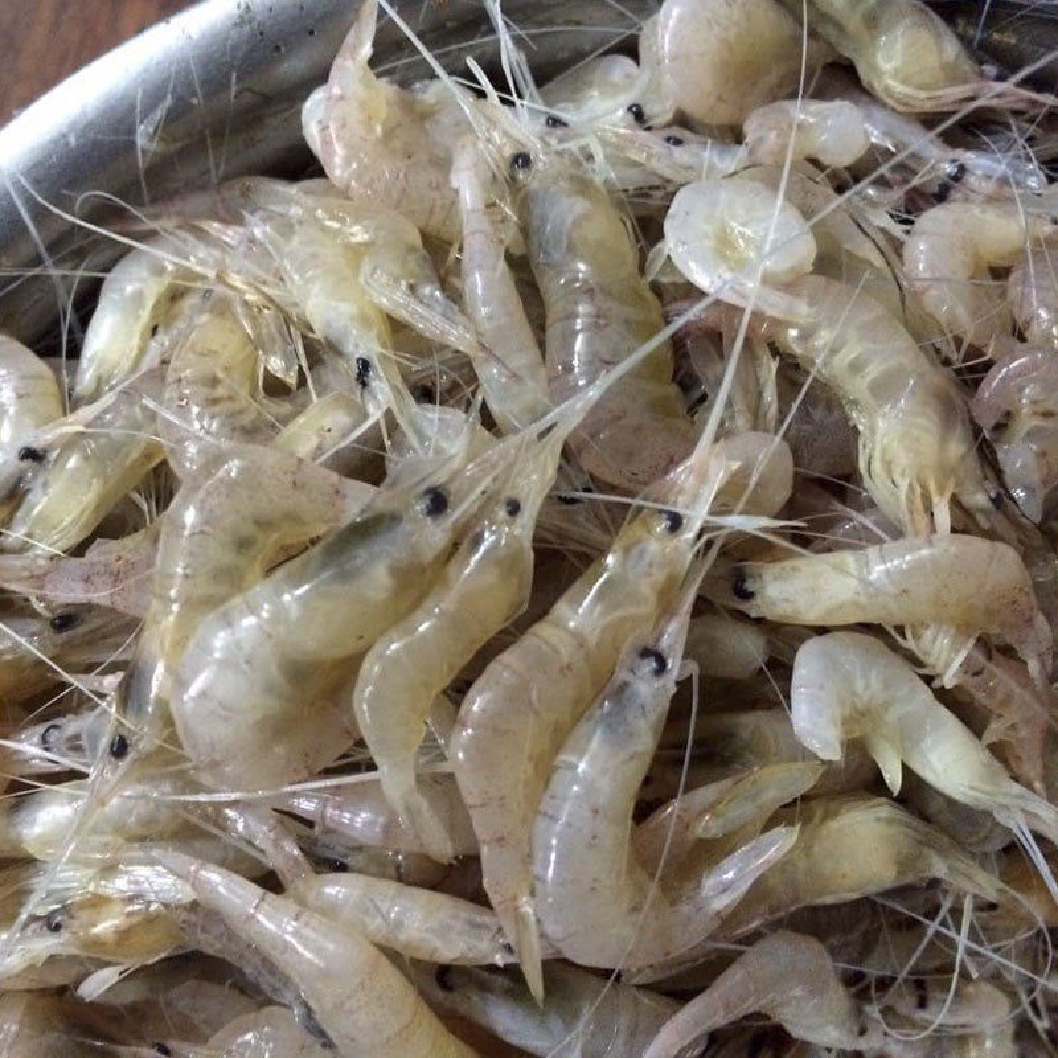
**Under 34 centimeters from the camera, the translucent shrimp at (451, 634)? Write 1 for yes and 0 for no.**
1

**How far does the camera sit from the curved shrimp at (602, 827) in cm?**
about 22.2 centimeters

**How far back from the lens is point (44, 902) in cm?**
about 25.3 centimeters

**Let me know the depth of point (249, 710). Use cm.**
about 22.5 centimeters

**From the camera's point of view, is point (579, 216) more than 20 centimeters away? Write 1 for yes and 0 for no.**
1

